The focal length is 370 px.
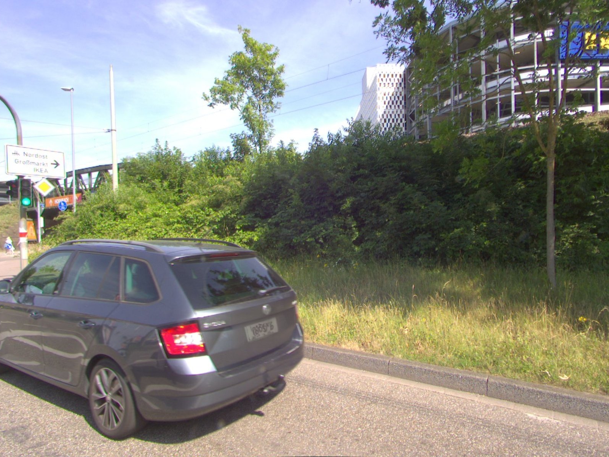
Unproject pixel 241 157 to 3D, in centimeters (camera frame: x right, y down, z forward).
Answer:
(-358, -386, 2138)

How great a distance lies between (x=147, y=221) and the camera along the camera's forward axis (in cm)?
1574

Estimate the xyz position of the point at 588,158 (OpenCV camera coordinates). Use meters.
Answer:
(8.35, -1.98, 10.73)

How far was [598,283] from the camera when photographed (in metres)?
7.30

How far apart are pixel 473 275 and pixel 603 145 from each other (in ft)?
21.7

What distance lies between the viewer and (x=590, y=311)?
580cm

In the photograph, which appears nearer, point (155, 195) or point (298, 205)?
point (298, 205)

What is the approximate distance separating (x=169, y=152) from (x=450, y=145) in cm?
2017

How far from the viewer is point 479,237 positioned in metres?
9.03

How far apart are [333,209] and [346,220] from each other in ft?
1.86

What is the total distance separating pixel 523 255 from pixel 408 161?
5711mm

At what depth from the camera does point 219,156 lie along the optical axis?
2266 centimetres

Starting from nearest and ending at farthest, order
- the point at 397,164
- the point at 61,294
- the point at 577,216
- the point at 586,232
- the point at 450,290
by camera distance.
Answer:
the point at 61,294
the point at 450,290
the point at 586,232
the point at 577,216
the point at 397,164

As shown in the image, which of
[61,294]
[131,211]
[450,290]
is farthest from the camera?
[131,211]

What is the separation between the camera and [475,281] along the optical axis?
27.3ft

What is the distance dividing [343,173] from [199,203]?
5.54 m

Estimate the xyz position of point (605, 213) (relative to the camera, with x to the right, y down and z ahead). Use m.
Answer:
(7.88, -0.37, 9.50)

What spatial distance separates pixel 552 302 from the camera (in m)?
6.30

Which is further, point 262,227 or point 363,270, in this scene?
point 262,227

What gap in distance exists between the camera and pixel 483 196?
1022 centimetres

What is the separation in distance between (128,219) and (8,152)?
4490 millimetres

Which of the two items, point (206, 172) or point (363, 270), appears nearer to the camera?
point (363, 270)

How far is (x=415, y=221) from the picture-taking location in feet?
33.5
